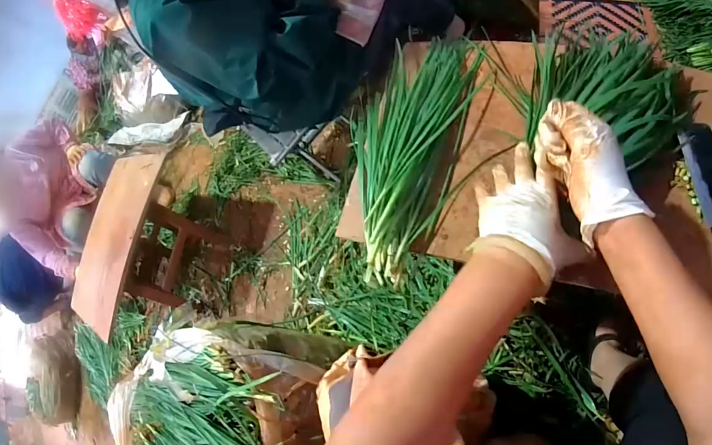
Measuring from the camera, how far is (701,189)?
0.330 m

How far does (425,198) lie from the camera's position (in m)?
0.516

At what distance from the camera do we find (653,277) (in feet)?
0.689

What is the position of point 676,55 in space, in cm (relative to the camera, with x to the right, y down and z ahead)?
(95.6, -57.3, 77.8)

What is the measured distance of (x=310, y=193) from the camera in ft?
4.037

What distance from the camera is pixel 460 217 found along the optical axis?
19.48 inches

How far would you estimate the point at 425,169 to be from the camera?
0.524m

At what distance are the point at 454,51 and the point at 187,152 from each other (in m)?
1.513

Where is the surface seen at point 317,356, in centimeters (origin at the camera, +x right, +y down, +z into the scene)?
(-8.0, 25.5, 69.3)

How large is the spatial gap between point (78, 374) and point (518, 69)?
2.403 meters

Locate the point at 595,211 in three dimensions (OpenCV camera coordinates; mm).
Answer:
(181, -13, 246)

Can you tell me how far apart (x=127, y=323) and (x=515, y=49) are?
173.4cm

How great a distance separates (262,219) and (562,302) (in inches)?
38.95

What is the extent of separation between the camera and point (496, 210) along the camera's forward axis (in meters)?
0.343

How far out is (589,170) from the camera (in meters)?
0.249

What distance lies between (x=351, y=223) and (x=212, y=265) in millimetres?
946

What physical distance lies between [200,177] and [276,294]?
0.737 metres

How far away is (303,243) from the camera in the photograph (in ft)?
3.765
